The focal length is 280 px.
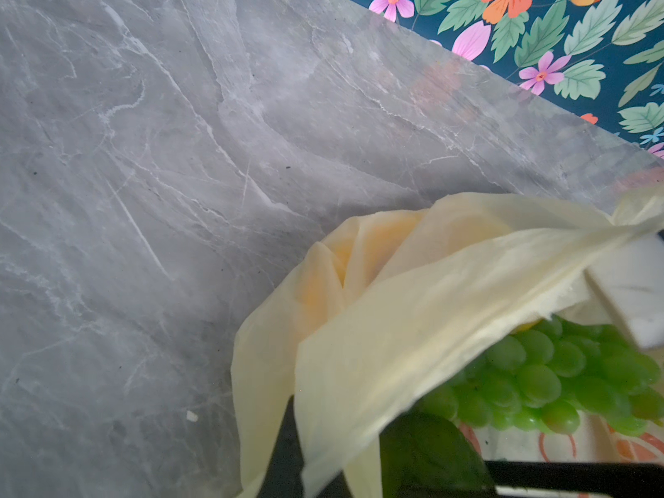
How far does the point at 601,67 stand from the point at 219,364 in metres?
0.584

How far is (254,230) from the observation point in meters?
0.174

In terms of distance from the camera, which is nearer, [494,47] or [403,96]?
[403,96]

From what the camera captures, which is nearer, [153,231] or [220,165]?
[153,231]

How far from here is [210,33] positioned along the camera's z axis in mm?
223

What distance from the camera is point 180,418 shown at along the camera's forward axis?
0.411 ft

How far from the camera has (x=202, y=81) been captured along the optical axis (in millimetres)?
202

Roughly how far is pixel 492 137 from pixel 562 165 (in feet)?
0.368

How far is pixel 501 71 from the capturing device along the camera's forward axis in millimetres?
421

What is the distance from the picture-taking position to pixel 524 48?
1.300ft

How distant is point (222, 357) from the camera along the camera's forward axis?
0.464 ft

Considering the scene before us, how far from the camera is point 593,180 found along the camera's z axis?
0.387m

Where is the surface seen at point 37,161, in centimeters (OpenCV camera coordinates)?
(-16.2, -4.5, 14.0)

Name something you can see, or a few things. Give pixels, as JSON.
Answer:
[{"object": "dark green fruit", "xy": [428, 444]}]

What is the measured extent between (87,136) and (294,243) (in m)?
0.138

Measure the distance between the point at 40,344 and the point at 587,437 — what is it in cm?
34.1

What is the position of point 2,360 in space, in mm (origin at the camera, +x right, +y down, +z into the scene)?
(-142, 45, 107)

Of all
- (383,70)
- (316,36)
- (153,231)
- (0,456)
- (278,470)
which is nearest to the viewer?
(278,470)
